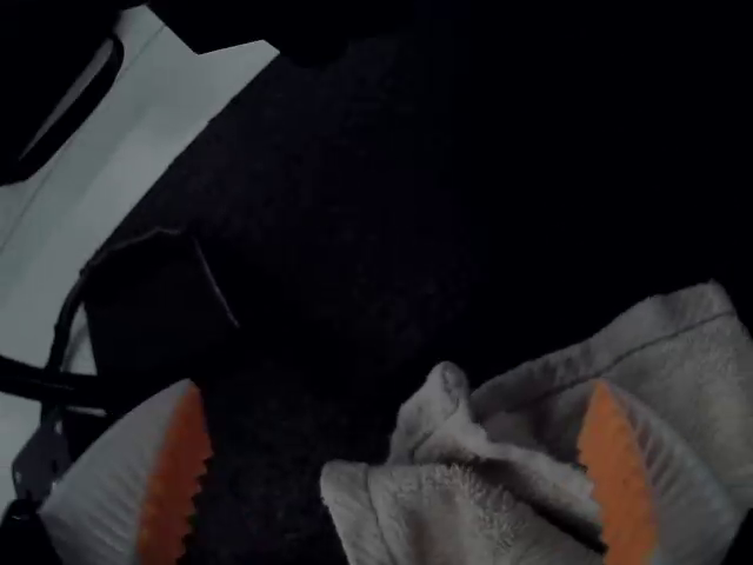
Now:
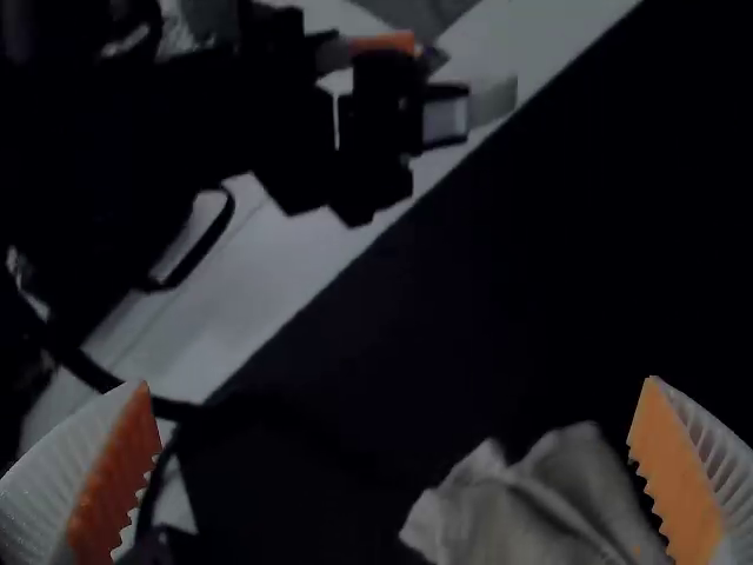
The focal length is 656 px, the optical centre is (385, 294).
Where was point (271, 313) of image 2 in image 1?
[186, 128]
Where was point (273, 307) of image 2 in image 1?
[190, 120]
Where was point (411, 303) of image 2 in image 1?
[372, 98]
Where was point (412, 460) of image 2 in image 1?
[371, 351]
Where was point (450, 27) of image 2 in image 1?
out of view
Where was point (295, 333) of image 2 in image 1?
[212, 152]
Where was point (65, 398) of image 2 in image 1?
out of view
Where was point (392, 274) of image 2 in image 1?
[345, 60]
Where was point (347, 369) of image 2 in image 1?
[277, 199]
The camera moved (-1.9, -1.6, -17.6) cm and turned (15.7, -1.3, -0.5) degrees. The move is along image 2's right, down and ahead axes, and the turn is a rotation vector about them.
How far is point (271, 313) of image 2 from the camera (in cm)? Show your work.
Match in image 1: (186, 128)
Lens distortion: too large to triangulate
Depth ≈ 61.5 cm
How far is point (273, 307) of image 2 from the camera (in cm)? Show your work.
Match in image 1: (190, 120)
Lens distortion: too large to triangulate
Depth ≈ 61.7 cm
